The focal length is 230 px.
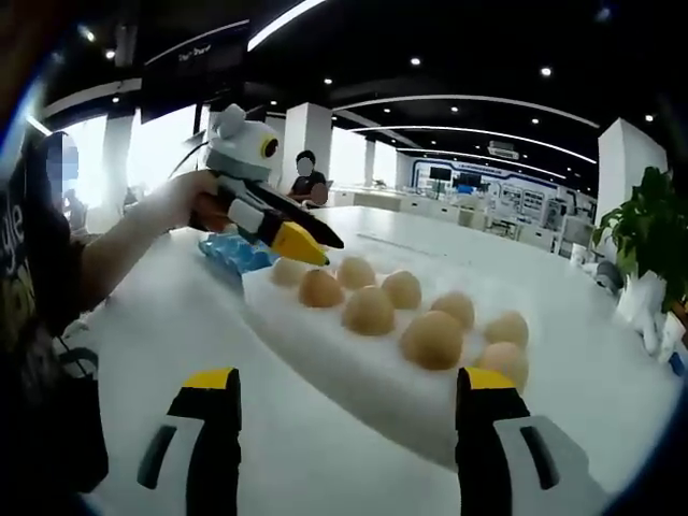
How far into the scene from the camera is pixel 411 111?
163.39 inches

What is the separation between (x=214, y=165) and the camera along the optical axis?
19.2 centimetres

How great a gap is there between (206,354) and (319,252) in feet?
0.455

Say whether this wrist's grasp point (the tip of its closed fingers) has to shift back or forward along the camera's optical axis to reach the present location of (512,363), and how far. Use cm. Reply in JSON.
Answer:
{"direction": "back", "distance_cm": 3.1}

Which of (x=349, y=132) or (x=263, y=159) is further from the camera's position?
(x=349, y=132)

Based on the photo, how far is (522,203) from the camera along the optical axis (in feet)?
16.519

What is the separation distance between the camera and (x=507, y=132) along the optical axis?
3527 mm

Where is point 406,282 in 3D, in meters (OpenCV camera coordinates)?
(0.053, 0.014, 0.202)

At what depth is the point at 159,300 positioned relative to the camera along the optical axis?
0.723ft

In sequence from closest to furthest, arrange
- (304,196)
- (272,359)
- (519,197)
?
(272,359) < (304,196) < (519,197)

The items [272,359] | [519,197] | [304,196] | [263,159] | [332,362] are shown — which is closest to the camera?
[332,362]

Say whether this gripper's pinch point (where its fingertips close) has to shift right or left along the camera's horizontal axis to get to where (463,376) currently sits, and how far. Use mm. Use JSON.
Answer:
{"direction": "right", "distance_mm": 47}

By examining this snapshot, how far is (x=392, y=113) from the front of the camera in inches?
176.84

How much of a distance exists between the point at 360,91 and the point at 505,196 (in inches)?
198.76

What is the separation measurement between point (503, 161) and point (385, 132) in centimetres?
368.4

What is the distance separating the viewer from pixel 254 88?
3.068m

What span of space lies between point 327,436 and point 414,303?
5.11 inches

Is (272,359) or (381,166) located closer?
(272,359)

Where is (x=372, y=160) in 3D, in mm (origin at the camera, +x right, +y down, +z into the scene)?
(672, -2934, 5768)

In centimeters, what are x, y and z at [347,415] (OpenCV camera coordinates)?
(0.0, 9.7, 12.6)

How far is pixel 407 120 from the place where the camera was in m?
4.797

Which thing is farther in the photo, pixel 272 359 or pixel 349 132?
pixel 349 132

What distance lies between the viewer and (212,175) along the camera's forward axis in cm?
19.5

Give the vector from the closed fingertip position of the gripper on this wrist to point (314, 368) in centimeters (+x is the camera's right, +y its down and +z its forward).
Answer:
(-3.7, 2.1, 3.0)

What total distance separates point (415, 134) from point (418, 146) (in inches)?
16.58

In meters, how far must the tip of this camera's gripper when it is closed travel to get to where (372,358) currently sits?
0.010

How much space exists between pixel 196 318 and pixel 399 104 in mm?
5349
